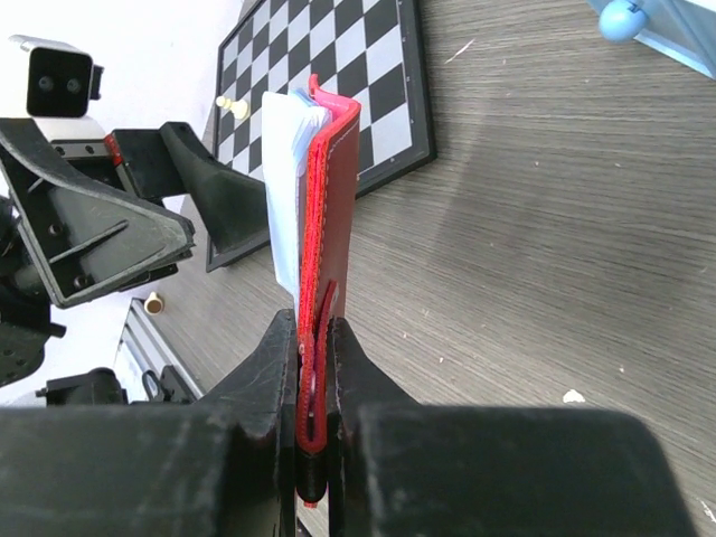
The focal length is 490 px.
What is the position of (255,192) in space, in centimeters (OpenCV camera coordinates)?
(-6.7, -4.9, 31.0)

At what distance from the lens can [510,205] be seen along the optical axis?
0.295 meters

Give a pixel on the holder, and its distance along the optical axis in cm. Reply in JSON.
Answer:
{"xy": [331, 201], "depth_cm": 10.6}

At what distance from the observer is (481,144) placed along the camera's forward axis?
0.319 metres

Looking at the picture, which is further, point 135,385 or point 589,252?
point 135,385

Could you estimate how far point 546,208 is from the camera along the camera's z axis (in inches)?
10.95

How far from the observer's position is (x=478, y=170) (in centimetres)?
31.7

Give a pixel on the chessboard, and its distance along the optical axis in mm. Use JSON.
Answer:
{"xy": [351, 67], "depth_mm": 403}

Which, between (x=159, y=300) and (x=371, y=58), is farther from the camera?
(x=159, y=300)

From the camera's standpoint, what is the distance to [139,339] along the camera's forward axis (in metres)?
0.708

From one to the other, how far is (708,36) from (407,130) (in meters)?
0.178

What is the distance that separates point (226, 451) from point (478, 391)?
0.272 m

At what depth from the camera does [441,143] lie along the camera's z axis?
0.344 meters

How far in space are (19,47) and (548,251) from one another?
0.320m

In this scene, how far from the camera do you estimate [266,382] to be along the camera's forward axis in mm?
88

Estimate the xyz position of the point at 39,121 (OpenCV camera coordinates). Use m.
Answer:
(-0.192, -0.089, 0.276)

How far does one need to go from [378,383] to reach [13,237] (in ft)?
1.031

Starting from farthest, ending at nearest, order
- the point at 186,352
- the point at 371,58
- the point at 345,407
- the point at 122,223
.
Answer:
the point at 186,352
the point at 371,58
the point at 122,223
the point at 345,407

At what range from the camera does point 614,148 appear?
0.843 ft
